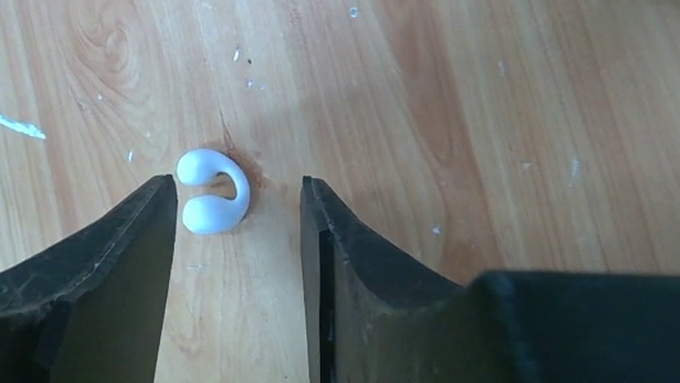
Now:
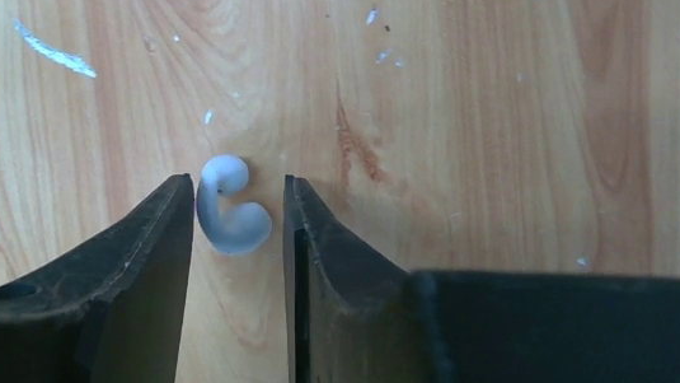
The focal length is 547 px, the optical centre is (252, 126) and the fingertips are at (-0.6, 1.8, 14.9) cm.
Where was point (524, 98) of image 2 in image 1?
[361, 98]
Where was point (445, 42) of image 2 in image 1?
[294, 65]
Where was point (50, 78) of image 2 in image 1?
[13, 144]
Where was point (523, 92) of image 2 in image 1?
[359, 94]
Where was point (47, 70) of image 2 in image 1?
[11, 139]
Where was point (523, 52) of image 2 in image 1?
[352, 62]
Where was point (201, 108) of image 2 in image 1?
[124, 150]
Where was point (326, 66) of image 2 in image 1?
[210, 100]
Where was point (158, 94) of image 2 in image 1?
[92, 144]
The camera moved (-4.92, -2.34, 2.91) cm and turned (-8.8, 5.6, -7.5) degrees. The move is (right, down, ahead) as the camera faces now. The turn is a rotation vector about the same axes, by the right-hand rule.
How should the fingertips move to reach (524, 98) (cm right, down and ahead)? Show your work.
Same point in image 1: (361, 98)
Lens distortion: small
With the camera's turn undone = (361, 98) rotated by (8.8, -5.6, 7.5) degrees = (316, 25)
Disparity in x = 316 − 524 = -208 px
Pixels from centre = 316 − 252 = 64 px
Depth = (focal length × move right − pixels from centre × move ahead) / disparity = (547 × (-4.92) − 64 × 2.91) / (-208) = (-2691.24 − 186.24) / (-208) = -2877.48 / (-208) = 13.8 cm
Right of the camera = (x − centre x) × depth / focal length = (524 − 252) × 13.8 / 547 = 6.9 cm
Down from the camera = (y − centre y) × depth / focal length = (98 − 126) × 13.8 / 547 = -0.7 cm
From the fingertips = (right, down, depth) − fingertips = (6.9, -0.7, 13.8) − (-0.6, 1.8, 14.9) = (7.5, -2.5, -1.1) cm
Between the fingers? no
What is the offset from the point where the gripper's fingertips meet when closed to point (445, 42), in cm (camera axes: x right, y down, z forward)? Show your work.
Same point in image 1: (294, 65)
Lens distortion: small
With the camera's turn undone = (294, 65) rotated by (8.8, -5.6, 7.5) degrees = (254, -19)
Disparity in x = 254 − 445 = -191 px
Pixels from centre = 254 − 252 = 2 px
Depth = (focal length × move right − pixels from centre × move ahead) / disparity = (547 × (-4.92) − 2 × 2.91) / (-191) = (-2691.24 − 5.82) / (-191) = -2697.06 / (-191) = 14.1 cm
Right of the camera = (x − centre x) × depth / focal length = (445 − 252) × 14.1 / 547 = 5.0 cm
Down from the camera = (y − centre y) × depth / focal length = (42 − 126) × 14.1 / 547 = -2.2 cm
From the fingertips = (right, down, depth) − fingertips = (5.0, -2.2, 14.1) − (-0.6, 1.8, 14.9) = (5.6, -4.0, -0.8) cm
Between the fingers? no
